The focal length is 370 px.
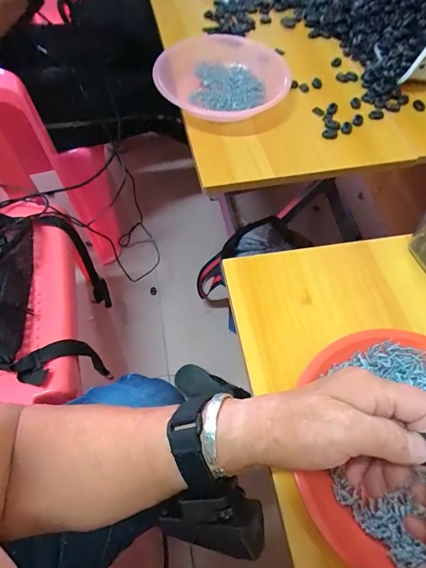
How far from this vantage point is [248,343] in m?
0.368

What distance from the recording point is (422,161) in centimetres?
49.4

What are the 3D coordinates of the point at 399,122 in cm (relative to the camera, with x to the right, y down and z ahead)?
(27.3, -23.6, 53.8)

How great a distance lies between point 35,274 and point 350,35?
66.7 centimetres

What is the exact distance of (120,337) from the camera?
90.3cm

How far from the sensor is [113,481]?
260 mm

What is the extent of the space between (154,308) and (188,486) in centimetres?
69.2

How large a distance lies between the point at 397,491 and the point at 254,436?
15.0 cm

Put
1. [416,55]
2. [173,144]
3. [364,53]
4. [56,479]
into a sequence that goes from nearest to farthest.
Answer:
1. [56,479]
2. [416,55]
3. [364,53]
4. [173,144]

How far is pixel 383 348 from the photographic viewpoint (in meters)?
0.334

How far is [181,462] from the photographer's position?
0.815 ft

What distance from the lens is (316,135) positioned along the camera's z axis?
52.2 centimetres

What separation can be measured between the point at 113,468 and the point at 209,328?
26.29 inches

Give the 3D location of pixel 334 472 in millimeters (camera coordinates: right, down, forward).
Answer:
(99, 153, 299)

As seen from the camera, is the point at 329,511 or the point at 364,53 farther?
the point at 364,53

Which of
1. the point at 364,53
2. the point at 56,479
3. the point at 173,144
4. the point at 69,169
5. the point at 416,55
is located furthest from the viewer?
the point at 173,144

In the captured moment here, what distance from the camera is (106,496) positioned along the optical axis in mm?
263

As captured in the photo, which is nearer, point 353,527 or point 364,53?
point 353,527

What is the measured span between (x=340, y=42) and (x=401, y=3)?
0.098 m

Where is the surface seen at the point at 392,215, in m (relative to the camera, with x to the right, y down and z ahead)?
(0.361, -0.137, 0.739)

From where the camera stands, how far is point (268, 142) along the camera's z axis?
502mm

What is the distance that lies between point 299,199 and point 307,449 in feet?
2.135

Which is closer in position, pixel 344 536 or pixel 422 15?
pixel 344 536
